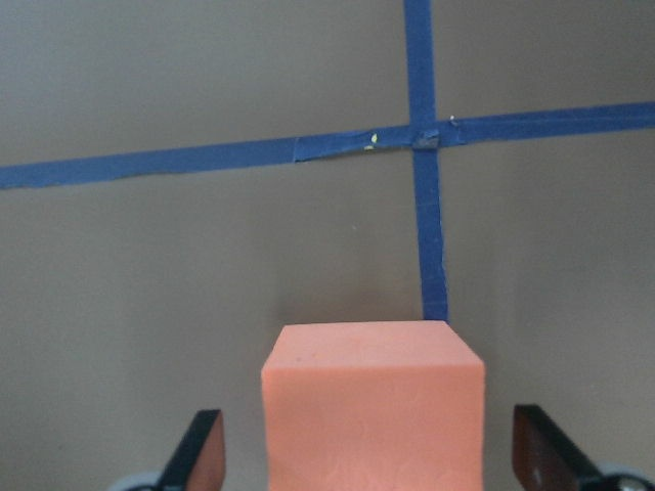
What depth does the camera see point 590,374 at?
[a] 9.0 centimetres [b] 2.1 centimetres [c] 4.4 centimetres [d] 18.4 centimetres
[d] 18.4 centimetres
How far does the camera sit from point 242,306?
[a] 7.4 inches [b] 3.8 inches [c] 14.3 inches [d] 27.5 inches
[a] 7.4 inches
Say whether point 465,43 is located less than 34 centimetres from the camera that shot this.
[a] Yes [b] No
[a] Yes
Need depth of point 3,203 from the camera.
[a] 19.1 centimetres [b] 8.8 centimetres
[a] 19.1 centimetres
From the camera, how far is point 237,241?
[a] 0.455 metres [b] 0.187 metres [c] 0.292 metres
[b] 0.187 metres
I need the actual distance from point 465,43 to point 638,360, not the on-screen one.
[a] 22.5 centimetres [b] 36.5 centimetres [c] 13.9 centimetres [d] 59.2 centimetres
[c] 13.9 centimetres
